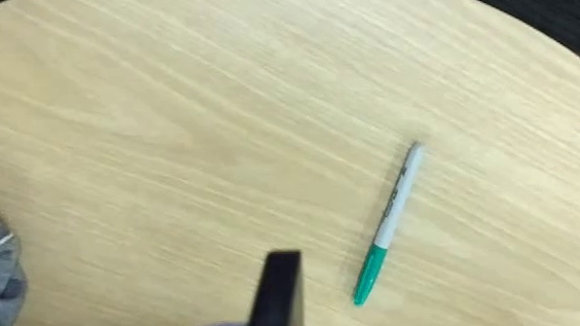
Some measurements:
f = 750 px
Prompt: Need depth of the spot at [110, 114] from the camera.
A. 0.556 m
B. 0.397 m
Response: A

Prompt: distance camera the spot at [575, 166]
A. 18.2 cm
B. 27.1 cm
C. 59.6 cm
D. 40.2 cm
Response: C

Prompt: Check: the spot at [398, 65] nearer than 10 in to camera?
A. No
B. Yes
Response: A

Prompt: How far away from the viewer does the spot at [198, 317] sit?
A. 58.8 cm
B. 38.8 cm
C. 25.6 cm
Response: A

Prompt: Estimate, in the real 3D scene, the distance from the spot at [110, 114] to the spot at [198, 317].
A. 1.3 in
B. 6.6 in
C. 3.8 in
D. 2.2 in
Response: B

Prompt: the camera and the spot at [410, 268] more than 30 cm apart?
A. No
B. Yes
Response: B

